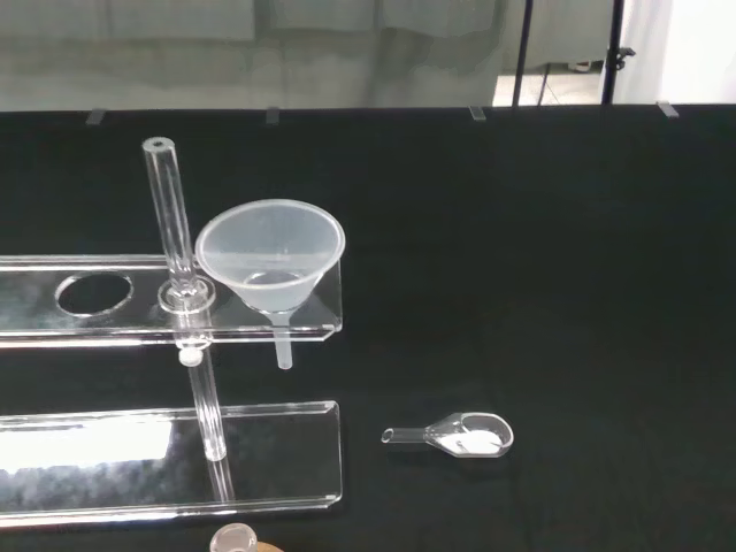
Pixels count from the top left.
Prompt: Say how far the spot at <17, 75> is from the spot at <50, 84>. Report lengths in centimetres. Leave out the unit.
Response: 5.6

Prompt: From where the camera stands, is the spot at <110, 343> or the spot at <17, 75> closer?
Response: spot at <110, 343>

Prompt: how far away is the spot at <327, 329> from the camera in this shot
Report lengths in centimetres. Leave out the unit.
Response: 42.9

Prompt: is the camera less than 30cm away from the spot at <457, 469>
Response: no

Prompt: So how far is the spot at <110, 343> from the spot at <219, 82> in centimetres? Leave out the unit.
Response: 101.5

